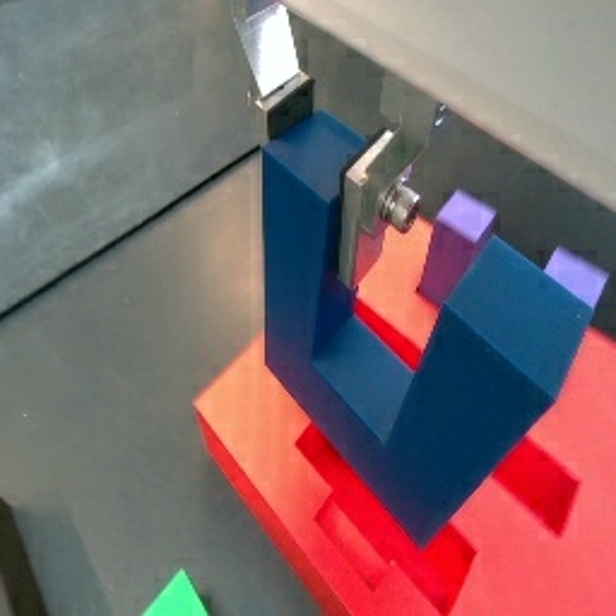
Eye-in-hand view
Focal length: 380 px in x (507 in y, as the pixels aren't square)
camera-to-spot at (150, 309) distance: 35.9 centimeters.
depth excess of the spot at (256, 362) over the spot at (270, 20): 14.3 centimeters.
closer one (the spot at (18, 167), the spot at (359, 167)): The spot at (359, 167).
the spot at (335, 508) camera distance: 24.7 centimeters.
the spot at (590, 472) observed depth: 21.8 centimeters.
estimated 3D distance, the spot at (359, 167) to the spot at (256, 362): 16.6 centimeters.
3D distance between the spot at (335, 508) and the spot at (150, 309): 22.4 centimeters.
